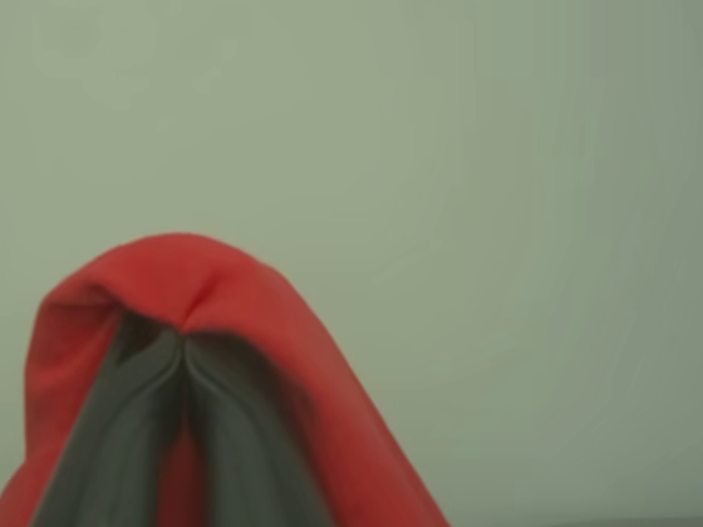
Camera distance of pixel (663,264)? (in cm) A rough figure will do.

55 cm

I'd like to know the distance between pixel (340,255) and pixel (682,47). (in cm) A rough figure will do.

30 cm

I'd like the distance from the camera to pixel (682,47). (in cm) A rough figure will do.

50 cm

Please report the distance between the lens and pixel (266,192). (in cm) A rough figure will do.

53 cm

